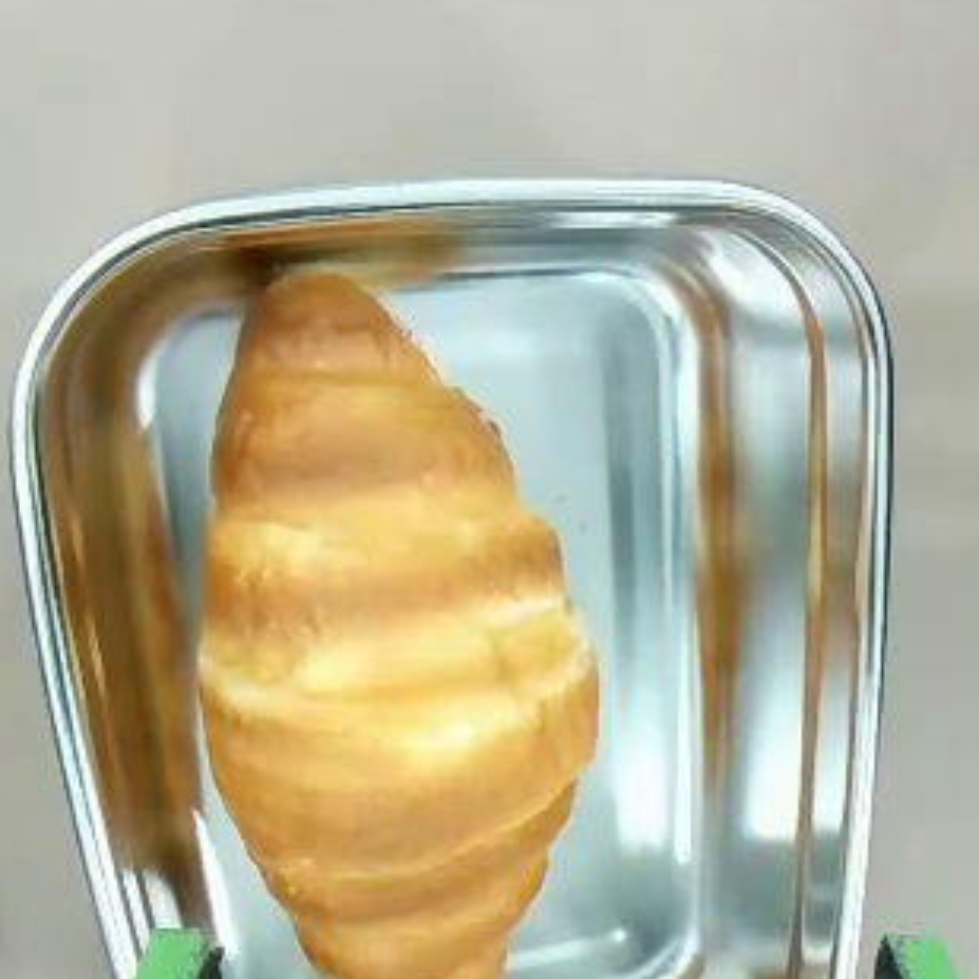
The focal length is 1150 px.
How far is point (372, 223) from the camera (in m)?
0.152
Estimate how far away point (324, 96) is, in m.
0.184
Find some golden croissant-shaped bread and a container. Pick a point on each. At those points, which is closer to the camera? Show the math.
Golden croissant-shaped bread: at (400, 692), depth ≈ 17.2 cm
Container: at (676, 356), depth ≈ 20.9 cm
Comparison: 17.2 < 20.9
Closer to the camera: golden croissant-shaped bread
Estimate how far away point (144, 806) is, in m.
0.190
